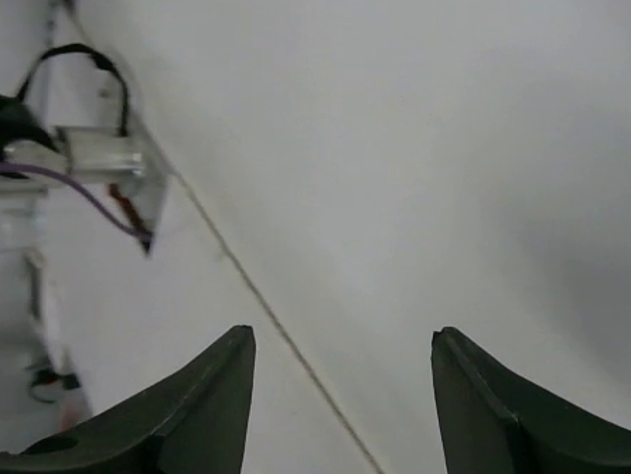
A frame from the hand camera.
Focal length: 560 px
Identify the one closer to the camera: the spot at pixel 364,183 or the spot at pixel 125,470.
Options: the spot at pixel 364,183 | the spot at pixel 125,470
the spot at pixel 125,470
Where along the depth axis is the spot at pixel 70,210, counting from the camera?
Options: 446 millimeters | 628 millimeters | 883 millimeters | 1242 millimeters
883 millimeters
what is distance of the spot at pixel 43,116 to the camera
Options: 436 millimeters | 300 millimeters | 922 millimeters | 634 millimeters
922 millimeters
